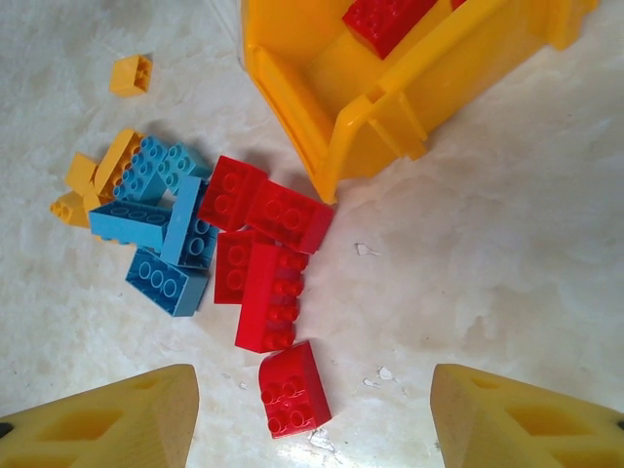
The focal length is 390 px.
The point at (476,391) lies at roughly 2.9 in from the camera.
From where the picture was taken, the point at (111,251) is about 13.9 in away.
From the lens, the point at (152,270) is about 11.5 in away.
The point at (354,87) lies at roughly 9.8 in from the camera.
Taking the point at (332,280) as the reference, the point at (147,277) is farther away by 2.0 in.
Taking depth into account, the point at (329,228) and the point at (354,87) are 3.7 in apart.
In the real scene, the point at (111,251) and the point at (152,270) are separated by 3.5 in, point to point.
